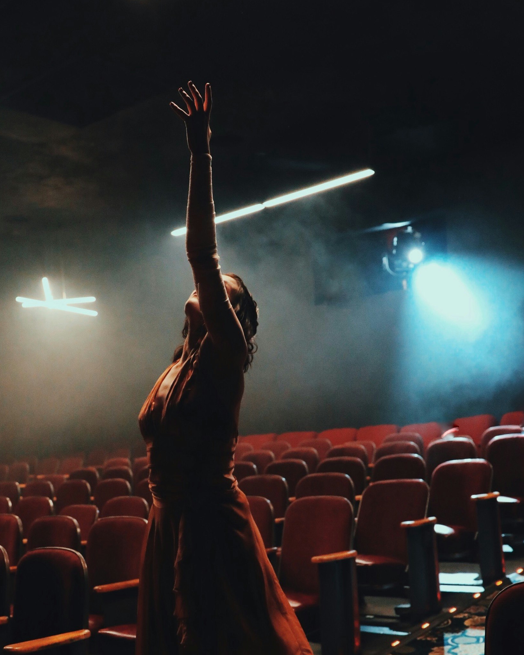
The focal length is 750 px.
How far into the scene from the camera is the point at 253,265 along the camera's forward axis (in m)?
12.1

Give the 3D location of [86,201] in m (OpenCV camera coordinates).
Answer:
(-2.61, -1.87, 10.99)

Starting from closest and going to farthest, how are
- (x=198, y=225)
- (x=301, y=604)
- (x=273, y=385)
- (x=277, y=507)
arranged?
1. (x=198, y=225)
2. (x=301, y=604)
3. (x=277, y=507)
4. (x=273, y=385)

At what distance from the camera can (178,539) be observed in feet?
5.93

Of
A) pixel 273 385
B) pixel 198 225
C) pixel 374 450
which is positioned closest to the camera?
pixel 198 225

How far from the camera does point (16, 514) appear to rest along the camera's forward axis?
5702 millimetres

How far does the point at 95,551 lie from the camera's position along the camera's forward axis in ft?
12.6

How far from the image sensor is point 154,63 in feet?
22.3

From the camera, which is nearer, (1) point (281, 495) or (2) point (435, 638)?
(2) point (435, 638)

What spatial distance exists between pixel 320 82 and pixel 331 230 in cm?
401

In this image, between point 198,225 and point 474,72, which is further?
point 474,72

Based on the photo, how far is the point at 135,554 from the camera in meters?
3.71

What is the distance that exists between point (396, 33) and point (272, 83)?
4.32 feet

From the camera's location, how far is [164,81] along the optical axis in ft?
23.6

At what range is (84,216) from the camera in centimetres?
1180

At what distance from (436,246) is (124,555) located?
7.53 meters

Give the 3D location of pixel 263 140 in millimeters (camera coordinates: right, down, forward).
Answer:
(9, -2191, 8809)

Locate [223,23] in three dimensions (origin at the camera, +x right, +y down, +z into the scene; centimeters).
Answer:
(-33, -253, 619)

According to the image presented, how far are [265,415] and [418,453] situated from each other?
534cm

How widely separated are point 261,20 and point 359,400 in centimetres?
613

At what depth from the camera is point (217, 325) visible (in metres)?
1.69

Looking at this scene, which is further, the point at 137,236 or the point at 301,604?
the point at 137,236

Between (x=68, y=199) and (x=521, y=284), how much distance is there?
248 inches
